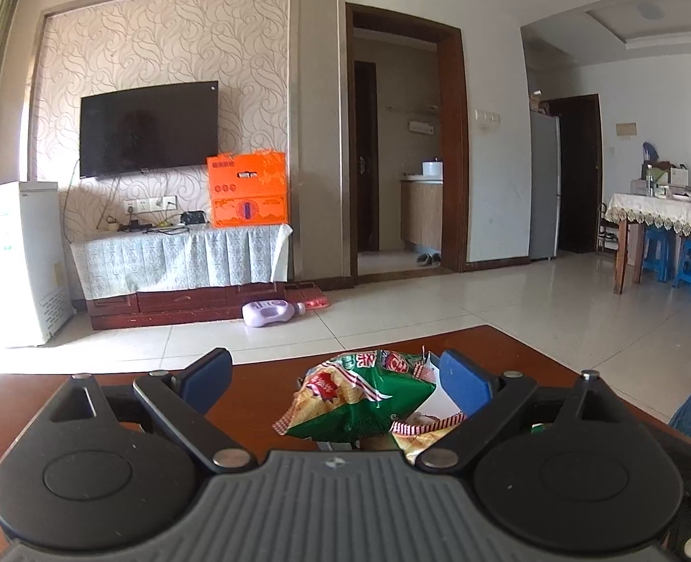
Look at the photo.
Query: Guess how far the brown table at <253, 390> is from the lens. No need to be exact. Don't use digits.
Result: Forty-three centimetres
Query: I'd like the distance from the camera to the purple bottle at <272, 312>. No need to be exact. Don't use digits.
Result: One hundred eighty-two centimetres
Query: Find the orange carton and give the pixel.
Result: <248, 190>
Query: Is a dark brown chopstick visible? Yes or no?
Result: No
